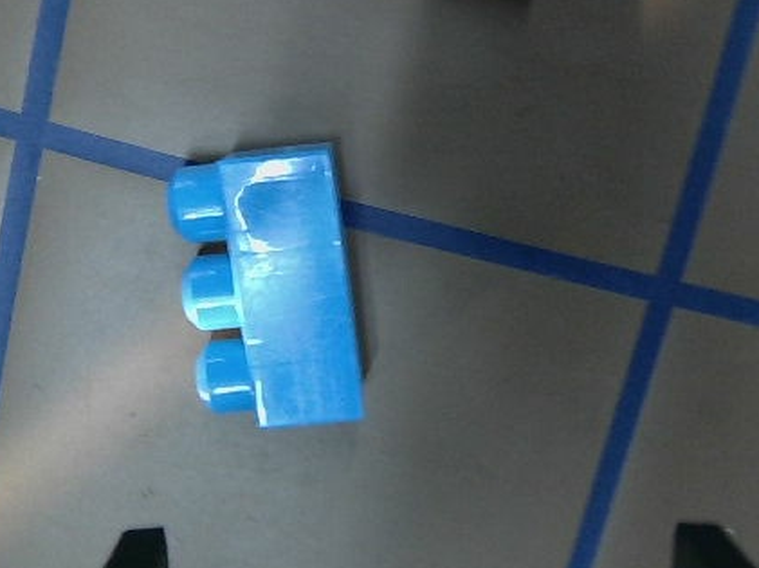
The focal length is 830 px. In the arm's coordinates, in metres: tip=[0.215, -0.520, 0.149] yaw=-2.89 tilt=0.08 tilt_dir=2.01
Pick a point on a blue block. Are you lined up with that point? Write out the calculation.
Blue block: pixel (276, 285)
Where the gripper would land: (387, 316)
Error right in the picture ≈ -0.038 m
Error up in the picture ≈ 0.020 m
Picture right, in the arm's axes = (cos(yaw), sin(yaw)) = (cos(-2.89), sin(-2.89)) = (-0.969, -0.249)
Picture up, in the arm's axes = (-sin(yaw), cos(yaw)) = (0.249, -0.969)
Move = error right × picture right + error up × picture up = -0.038 × (-0.969, -0.249) + 0.020 × (0.249, -0.969) = (0.042, -0.010) m
Goal = tip + move = (0.215, -0.520) + (0.042, -0.010) = (0.257, -0.530) m
Distance to move = √(0.042² + (-0.010)²) = 0.043 m
Lined up (within 0.02 m)? 0.043 ≥ 0.02, so no
